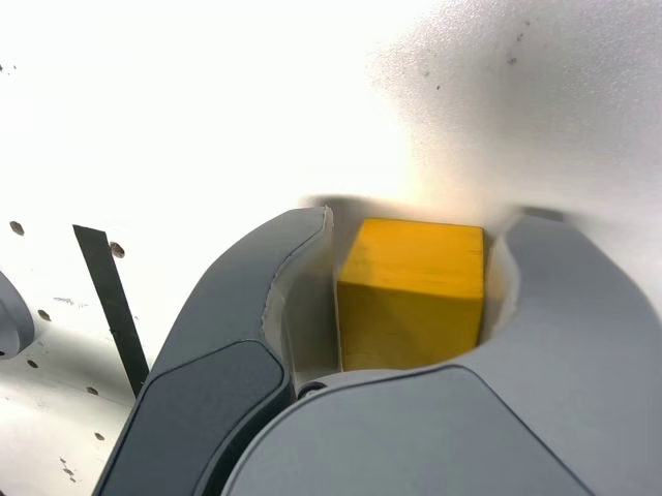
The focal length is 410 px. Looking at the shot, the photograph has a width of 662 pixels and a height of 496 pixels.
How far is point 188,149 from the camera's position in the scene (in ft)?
0.507

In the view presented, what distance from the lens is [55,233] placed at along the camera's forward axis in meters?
0.206

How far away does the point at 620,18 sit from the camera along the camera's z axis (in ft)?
0.318

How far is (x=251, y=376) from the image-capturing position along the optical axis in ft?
0.226

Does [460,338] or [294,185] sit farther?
[294,185]

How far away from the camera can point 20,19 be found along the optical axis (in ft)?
0.481

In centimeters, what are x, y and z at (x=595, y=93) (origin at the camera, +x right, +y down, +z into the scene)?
(7.1, -4.1, 10.6)

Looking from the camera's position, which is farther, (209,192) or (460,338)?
(209,192)

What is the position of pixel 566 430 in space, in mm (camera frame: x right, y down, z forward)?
(31, 24, 52)

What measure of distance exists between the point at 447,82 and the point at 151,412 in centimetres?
11.0

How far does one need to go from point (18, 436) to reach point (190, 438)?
452 mm

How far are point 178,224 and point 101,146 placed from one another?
0.145 feet

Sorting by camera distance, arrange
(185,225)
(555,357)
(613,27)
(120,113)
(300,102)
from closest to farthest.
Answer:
(555,357) < (613,27) < (300,102) < (120,113) < (185,225)

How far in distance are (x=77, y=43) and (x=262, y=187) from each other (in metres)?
0.084

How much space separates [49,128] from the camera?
17.0 centimetres

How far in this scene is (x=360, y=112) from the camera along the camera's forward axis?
0.128 m

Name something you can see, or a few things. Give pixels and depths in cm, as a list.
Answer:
- yellow cube (414, 293): 10.9 cm

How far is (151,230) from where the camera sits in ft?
0.604
